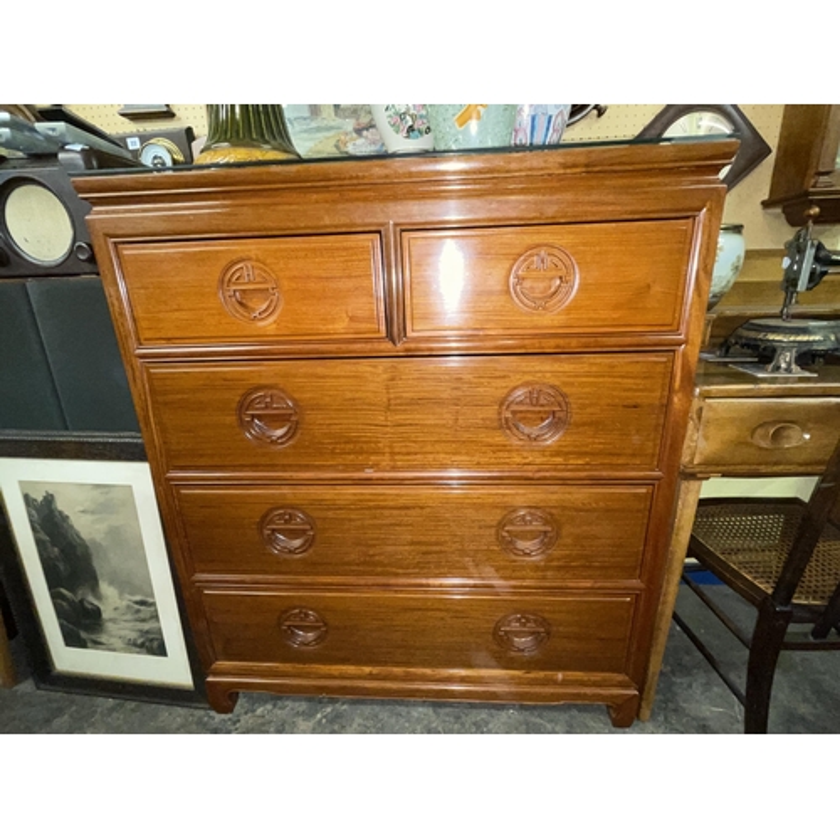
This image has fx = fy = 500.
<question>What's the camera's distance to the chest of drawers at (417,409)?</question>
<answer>31.2 inches</answer>
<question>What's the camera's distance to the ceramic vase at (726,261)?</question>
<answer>35.7 inches</answer>
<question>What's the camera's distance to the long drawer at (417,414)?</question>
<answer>31.3 inches</answer>
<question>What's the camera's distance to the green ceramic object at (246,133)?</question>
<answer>34.1 inches</answer>
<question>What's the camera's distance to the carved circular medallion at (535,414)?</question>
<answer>31.1 inches</answer>
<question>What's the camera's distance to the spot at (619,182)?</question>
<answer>27.1 inches</answer>
